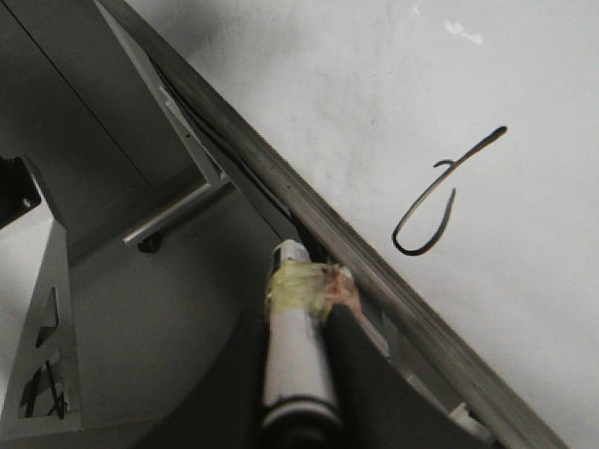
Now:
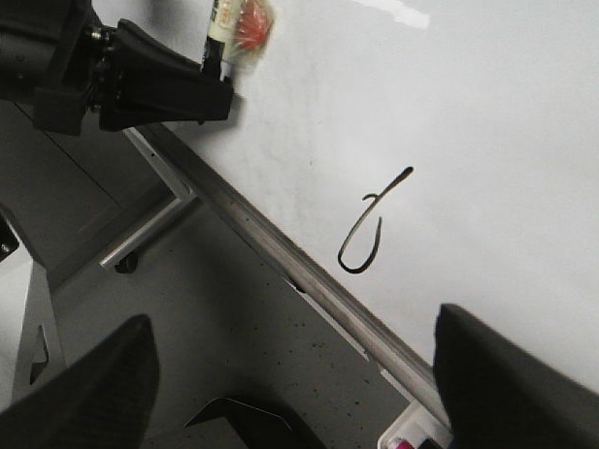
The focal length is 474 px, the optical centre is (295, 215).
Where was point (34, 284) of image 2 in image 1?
[52, 244]
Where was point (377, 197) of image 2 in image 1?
[453, 164]
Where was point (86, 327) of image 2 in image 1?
[103, 302]
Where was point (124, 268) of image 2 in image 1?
[147, 247]
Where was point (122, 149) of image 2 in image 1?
[158, 127]
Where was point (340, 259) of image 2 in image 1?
[395, 238]
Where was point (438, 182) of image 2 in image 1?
[538, 147]
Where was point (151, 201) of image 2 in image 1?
[181, 183]
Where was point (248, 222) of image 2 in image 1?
[288, 190]
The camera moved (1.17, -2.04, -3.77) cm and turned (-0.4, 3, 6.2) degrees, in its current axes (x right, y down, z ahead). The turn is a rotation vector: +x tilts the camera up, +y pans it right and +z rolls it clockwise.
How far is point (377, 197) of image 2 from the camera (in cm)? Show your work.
In image 1: (453, 164)
Lens distortion: small
Corrected for the turn = (453, 164) rotated by (0.4, -3, -6.2) degrees = (420, 146)
Parallax in y = 146 - 197 = -51 px
Pixels from centre = 146 - 215 = -69 px
Depth = (focal length * move down - pixels from centre * move ahead) / parallax = (474 * (-2.04) - (-69) * (-3.77)) / (-51) = (-966.96 - 260.13) / (-51) = -1227.09 / (-51) = 24.1 cm
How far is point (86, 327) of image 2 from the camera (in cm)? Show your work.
In image 1: (103, 302)
Lens distortion: small
Corrected for the turn = (103, 302) rotated by (0.4, -3, -6.2) degrees = (84, 323)
Parallax in y = 323 - 327 = -4 px, too small to triangulate
Estimated depth ~ 142.7 cm
